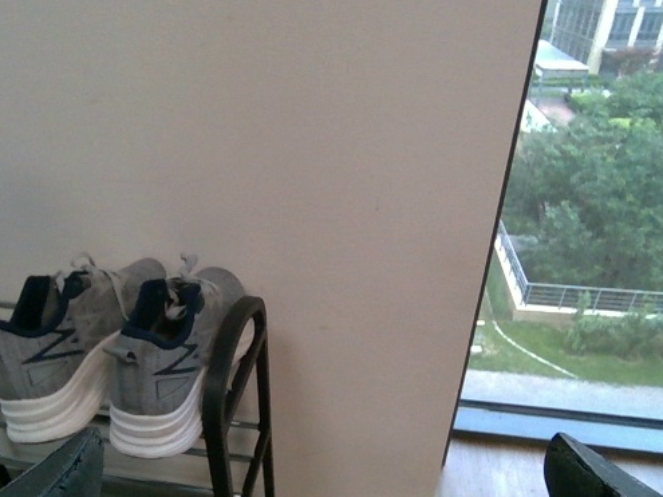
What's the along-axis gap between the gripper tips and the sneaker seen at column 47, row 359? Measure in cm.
26.6 cm
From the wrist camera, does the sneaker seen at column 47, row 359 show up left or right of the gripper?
Left
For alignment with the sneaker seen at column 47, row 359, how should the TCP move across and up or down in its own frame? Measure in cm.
Left 19.0 cm, then down 15.8 cm
